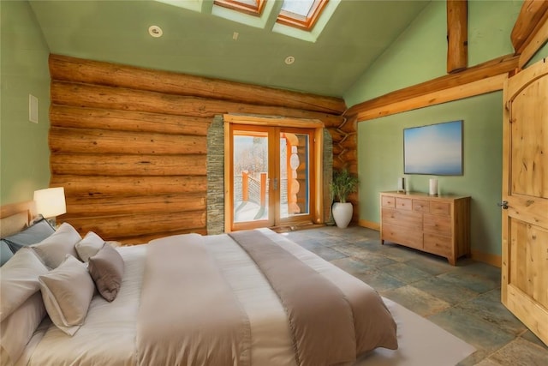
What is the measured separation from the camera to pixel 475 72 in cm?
364

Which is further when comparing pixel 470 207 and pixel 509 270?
pixel 470 207

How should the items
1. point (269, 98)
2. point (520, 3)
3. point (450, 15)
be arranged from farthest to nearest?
point (269, 98) → point (450, 15) → point (520, 3)

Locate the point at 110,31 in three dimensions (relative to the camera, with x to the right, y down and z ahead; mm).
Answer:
(-2308, -2144, 3602)

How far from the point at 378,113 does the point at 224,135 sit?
10.3 feet

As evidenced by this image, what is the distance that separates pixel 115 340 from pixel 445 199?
4015mm

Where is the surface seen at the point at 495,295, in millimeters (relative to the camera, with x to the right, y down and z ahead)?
(2313, 1172, 2660)

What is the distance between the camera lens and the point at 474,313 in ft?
7.71

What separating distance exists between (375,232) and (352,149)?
1.95 meters

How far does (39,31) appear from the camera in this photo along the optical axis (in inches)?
131

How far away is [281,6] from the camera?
3736 millimetres

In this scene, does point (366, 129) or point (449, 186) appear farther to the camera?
point (366, 129)

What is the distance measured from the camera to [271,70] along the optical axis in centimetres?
484

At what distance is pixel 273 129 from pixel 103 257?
4142mm

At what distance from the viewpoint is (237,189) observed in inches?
202

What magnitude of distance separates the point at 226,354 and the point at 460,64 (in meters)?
4.68

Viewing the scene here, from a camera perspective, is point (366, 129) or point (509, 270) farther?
point (366, 129)

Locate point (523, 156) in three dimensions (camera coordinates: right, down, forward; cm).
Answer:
(219, -23, 224)

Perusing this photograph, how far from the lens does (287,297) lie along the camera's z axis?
60.5 inches

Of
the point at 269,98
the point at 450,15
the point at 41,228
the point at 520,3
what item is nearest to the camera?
the point at 41,228

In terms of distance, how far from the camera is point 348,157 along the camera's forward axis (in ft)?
19.8

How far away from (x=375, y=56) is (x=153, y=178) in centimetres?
481

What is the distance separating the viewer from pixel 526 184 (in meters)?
2.21
